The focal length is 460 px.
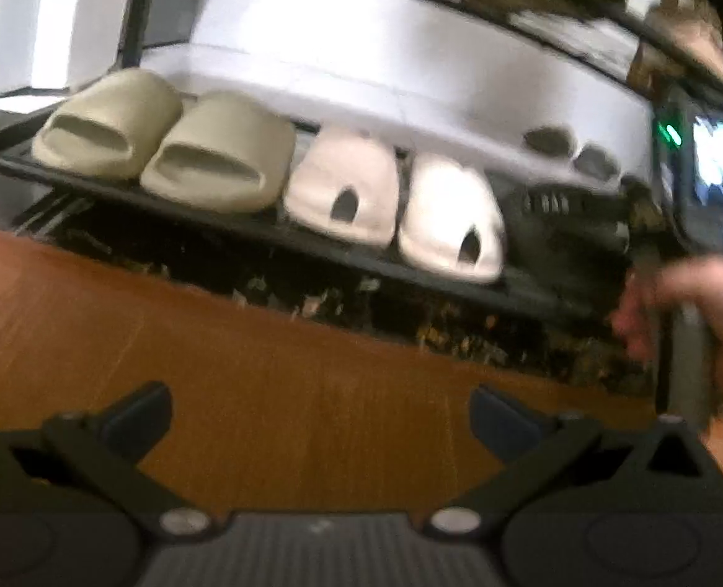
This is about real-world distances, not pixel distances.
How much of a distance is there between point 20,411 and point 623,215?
1.207 ft

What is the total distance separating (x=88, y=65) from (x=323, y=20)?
990mm

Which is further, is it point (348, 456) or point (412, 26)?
point (412, 26)

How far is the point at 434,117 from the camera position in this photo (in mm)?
1217

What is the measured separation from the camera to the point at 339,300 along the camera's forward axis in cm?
33.7

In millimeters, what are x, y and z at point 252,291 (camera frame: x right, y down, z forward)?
(-75, -1, 312)

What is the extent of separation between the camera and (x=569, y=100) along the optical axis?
1.458m

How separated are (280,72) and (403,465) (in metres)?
1.234

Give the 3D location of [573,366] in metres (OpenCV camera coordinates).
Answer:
(0.181, 0.062, 0.360)

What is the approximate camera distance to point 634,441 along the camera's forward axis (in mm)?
82

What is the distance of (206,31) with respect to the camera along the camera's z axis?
138.2 cm

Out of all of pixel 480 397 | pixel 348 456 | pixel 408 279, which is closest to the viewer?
pixel 480 397

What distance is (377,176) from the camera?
0.350m

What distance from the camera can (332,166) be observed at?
0.346 metres

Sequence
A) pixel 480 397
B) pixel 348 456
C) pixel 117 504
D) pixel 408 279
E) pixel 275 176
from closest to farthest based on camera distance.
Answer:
pixel 117 504, pixel 480 397, pixel 348 456, pixel 408 279, pixel 275 176

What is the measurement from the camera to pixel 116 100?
1.008 feet

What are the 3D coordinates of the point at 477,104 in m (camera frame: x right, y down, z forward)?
(0.422, -0.665, 1.507)

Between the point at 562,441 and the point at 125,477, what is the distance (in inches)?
3.26

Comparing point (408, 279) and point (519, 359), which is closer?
point (408, 279)

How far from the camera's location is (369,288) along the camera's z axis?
1.187 ft

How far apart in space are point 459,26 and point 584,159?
2.001 ft

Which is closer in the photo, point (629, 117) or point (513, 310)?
point (513, 310)

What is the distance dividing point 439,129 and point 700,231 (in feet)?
3.205
